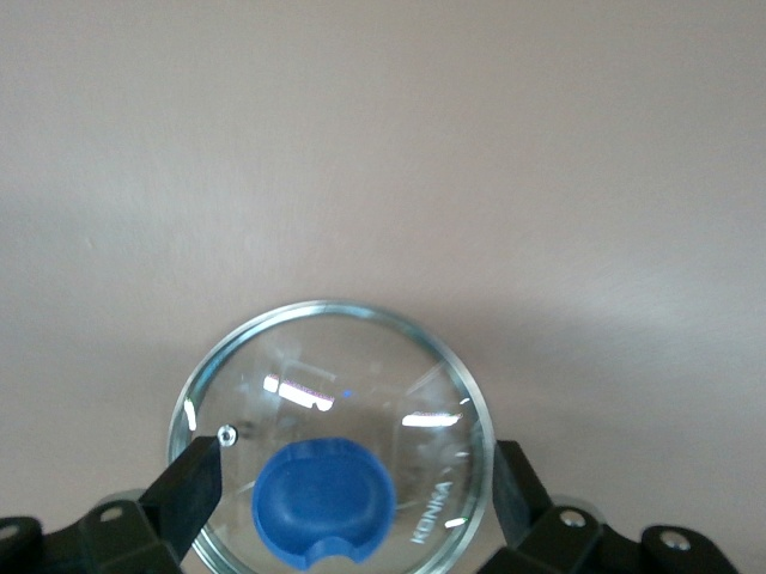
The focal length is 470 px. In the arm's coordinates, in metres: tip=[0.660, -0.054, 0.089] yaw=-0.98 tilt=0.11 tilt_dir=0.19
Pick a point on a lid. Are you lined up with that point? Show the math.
Lid: at (350, 421)
Going straight down, the gripper lands at: (361, 407)
Error right in the image ≈ -0.006 m
Error up in the image ≈ -0.008 m
Image right, in the arm's axes = (cos(yaw), sin(yaw)) = (cos(-0.98), sin(-0.98)) = (0.557, -0.830)
Image up, in the arm's axes = (-sin(yaw), cos(yaw)) = (0.830, 0.557)
Move = error right * image right + error up * image up = -0.006 * (0.557, -0.830) + (-0.008) * (0.830, 0.557) = (-0.010, 0.001) m
New position = tip + move = (0.660, -0.054) + (-0.010, 0.001) = (0.650, -0.053) m
Distance to move = sqrt((-0.010)^2 + 0.001^2) = 0.010 m
Lined up (within 0.02 m)? 0.010 < 0.02, so yes
